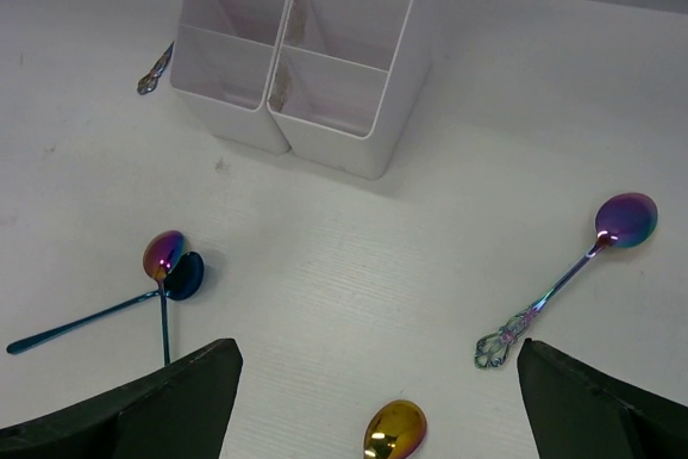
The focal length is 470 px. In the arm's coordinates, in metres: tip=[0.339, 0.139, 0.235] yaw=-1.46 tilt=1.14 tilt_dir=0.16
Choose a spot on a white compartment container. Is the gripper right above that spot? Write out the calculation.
White compartment container: pixel (338, 84)
Where the gripper would land: (414, 393)
Gap right in the picture ≈ -0.053 m
Gap up in the picture ≈ 0.243 m
Picture right, in the arm's axes = (cos(yaw), sin(yaw)) = (cos(-1.46), sin(-1.46)) = (0.111, -0.994)
Picture up, in the arm's axes = (-sin(yaw), cos(yaw)) = (0.994, 0.111)
Move = gap right · picture right + gap up · picture up = -0.053 · (0.111, -0.994) + 0.243 · (0.994, 0.111) = (0.236, 0.080) m
Goal = tip + move = (0.339, 0.139) + (0.236, 0.080) = (0.575, 0.219) m
Length of the move = √(0.236² + 0.080²) = 0.249 m
Lined up (within 0.02 m)? 0.249 ≥ 0.02, so no
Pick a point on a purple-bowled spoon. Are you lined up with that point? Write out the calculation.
Purple-bowled spoon: pixel (626, 219)
Where the gripper would land: (414, 393)
Gap right in the picture ≈ 0.172 m
Gap up in the picture ≈ 0.131 m
Picture right, in the arm's axes = (cos(yaw), sin(yaw)) = (cos(-1.46), sin(-1.46)) = (0.111, -0.994)
Picture up, in the arm's axes = (-sin(yaw), cos(yaw)) = (0.994, 0.111)
Move = gap right · picture right + gap up · picture up = 0.172 · (0.111, -0.994) + 0.131 · (0.994, 0.111) = (0.149, -0.156) m
Goal = tip + move = (0.339, 0.139) + (0.149, -0.156) = (0.488, -0.017) m
Length of the move = √(0.149² + (-0.156)²) = 0.216 m
Lined up (within 0.02 m)? 0.216 ≥ 0.02, so no
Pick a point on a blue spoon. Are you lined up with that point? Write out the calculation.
Blue spoon: pixel (182, 283)
Where the gripper would land: (414, 393)
Gap right in the picture ≈ -0.196 m
Gap up in the picture ≈ 0.092 m
Picture right, in the arm's axes = (cos(yaw), sin(yaw)) = (cos(-1.46), sin(-1.46)) = (0.111, -0.994)
Picture up, in the arm's axes = (-sin(yaw), cos(yaw)) = (0.994, 0.111)
Move = gap right · picture right + gap up · picture up = -0.196 · (0.111, -0.994) + 0.092 · (0.994, 0.111) = (0.070, 0.205) m
Goal = tip + move = (0.339, 0.139) + (0.070, 0.205) = (0.409, 0.344) m
Length of the move = √(0.070² + 0.205²) = 0.217 m
Lined up (within 0.02 m)? 0.217 ≥ 0.02, so no
